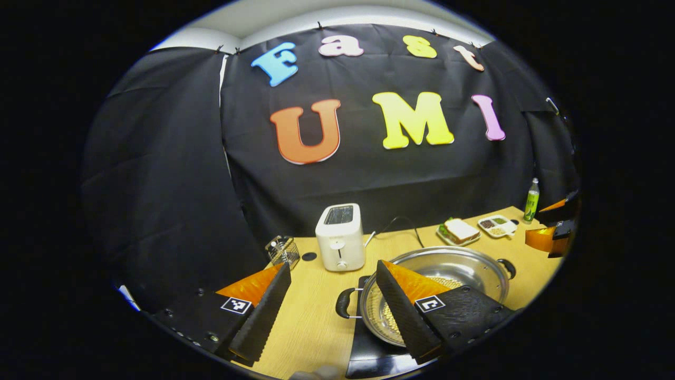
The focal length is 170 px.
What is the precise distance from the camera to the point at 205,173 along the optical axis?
21.24 inches

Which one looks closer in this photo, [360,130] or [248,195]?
[360,130]

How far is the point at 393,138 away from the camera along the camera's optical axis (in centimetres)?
60.8

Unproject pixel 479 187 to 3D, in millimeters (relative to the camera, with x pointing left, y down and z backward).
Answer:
(-691, -33, -598)

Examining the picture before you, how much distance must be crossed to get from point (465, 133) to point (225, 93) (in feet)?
3.978

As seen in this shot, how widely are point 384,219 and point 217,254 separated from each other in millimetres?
738

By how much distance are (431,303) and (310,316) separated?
32.8 cm

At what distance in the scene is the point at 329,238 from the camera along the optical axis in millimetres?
388

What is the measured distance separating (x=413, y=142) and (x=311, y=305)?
0.708 m

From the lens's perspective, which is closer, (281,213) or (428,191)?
(428,191)

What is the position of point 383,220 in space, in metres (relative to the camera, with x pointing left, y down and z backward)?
(-0.194, 0.128, -0.672)

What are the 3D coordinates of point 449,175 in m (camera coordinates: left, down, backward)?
(-0.490, -0.087, -0.608)

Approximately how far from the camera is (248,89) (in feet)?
1.937

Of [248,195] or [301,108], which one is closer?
[301,108]

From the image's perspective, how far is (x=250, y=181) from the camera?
687 mm

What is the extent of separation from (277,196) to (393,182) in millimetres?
484

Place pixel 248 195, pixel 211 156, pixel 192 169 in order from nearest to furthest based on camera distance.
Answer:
pixel 192 169
pixel 211 156
pixel 248 195

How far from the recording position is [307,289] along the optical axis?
359 millimetres

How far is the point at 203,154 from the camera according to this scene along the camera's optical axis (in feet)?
1.732

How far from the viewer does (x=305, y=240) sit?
623 mm

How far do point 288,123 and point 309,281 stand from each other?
0.651m

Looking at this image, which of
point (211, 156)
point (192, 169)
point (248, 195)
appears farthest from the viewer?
point (248, 195)

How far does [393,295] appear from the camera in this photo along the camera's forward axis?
9.1cm
